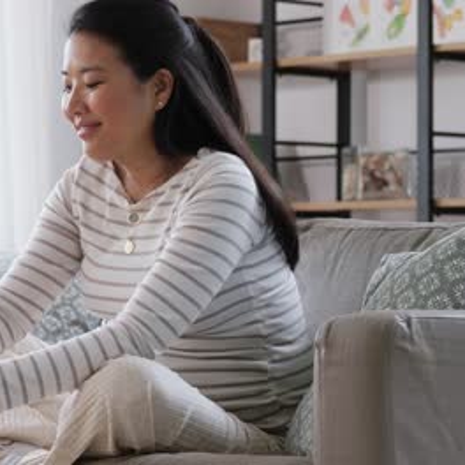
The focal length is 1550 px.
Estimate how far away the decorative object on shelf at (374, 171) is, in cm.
427.3
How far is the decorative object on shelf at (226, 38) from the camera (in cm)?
473.8
